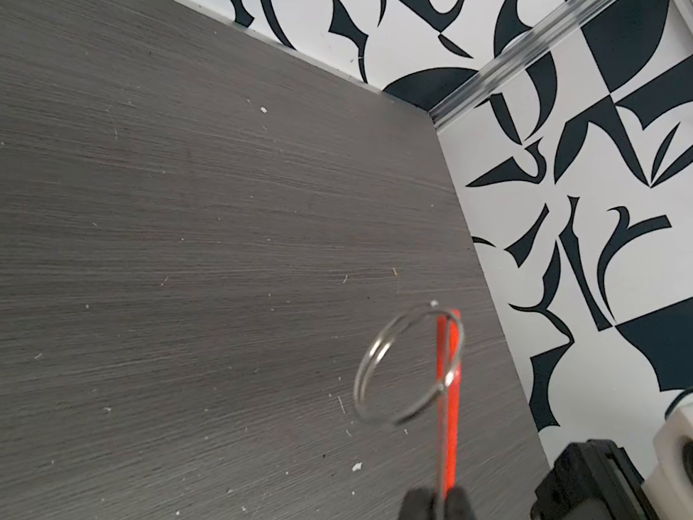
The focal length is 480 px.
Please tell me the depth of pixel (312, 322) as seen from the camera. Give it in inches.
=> 20.2
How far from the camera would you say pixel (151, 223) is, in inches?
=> 17.4
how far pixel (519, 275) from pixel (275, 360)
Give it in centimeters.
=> 51.7
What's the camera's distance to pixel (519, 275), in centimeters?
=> 81.7
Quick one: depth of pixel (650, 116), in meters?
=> 0.664
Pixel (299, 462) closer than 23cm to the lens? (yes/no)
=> No
